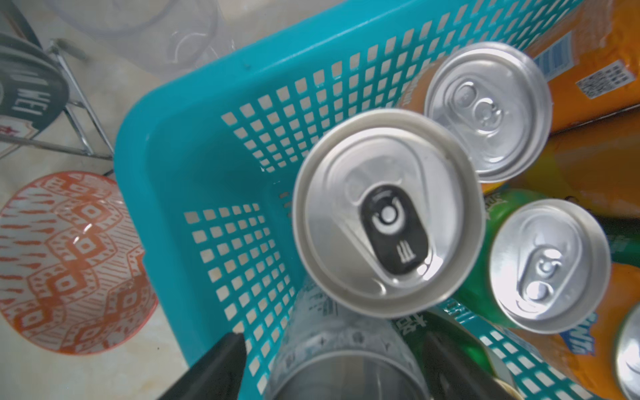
Quick one: the spot at pixel [109, 345] nearer the lens than the orange-patterned bowl at [69, 259]?
a) No b) Yes
b

What's the spatial distance between the orange-patterned bowl at [69, 259] and the tall silver-white can at [388, 208]?
a) 25.6 cm b) 45.4 cm c) 80.6 cm
a

I need to know which is nearer the camera, the spot at pixel [94, 305] or the tall silver-white can at [388, 208].
a) the tall silver-white can at [388, 208] b) the spot at pixel [94, 305]
a

The spot at pixel [78, 343] or the spot at pixel [253, 377], which one's closer?
a) the spot at pixel [78, 343] b) the spot at pixel [253, 377]
b

